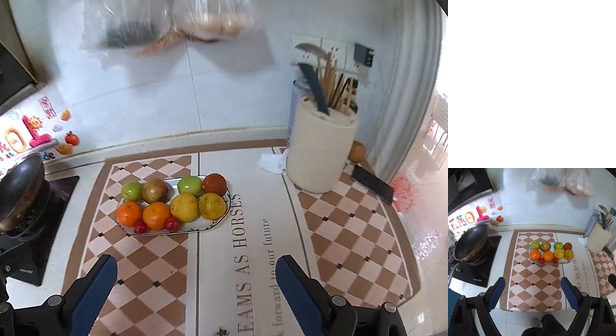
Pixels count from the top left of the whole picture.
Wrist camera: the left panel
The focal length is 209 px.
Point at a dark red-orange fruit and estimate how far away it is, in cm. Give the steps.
Pixel: (215, 184)
Edge pixels: (202, 182), (227, 186)
Span in pixels = sqrt((227 - 202)**2 + (186 - 182)**2) = 25 px
Physical span ~ 5.6 cm
Distance from the camera = focal length * physical span / span in pixels = 209 * 5.6 / 25 = 46.8 cm
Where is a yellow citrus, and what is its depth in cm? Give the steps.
Pixel: (185, 207)
Edge pixels: (182, 194), (186, 222)
Span in pixels = sqrt((186 - 182)**2 + (222 - 194)**2) = 28 px
Physical span ~ 6.0 cm
Distance from the camera = focal length * physical span / span in pixels = 209 * 6.0 / 28 = 44.8 cm
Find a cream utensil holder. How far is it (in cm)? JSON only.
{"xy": [320, 149], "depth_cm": 37.8}
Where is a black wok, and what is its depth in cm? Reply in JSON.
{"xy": [16, 192], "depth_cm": 55.7}
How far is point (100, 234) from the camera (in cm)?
49.3
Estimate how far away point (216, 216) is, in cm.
42.7
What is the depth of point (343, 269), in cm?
34.1
